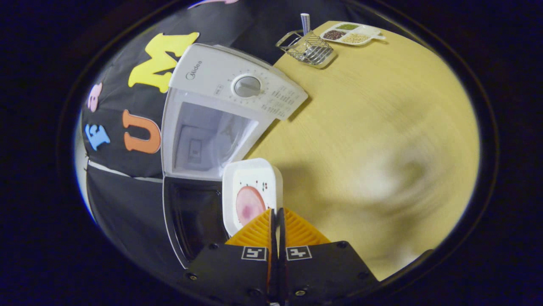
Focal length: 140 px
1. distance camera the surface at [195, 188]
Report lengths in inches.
14.6 in.
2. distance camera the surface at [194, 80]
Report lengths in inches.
5.5 in.
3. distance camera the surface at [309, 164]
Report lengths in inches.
9.4 in.
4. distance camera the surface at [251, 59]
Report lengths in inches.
6.7 in.
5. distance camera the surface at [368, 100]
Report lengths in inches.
6.3 in.
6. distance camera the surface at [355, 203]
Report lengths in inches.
6.4 in.
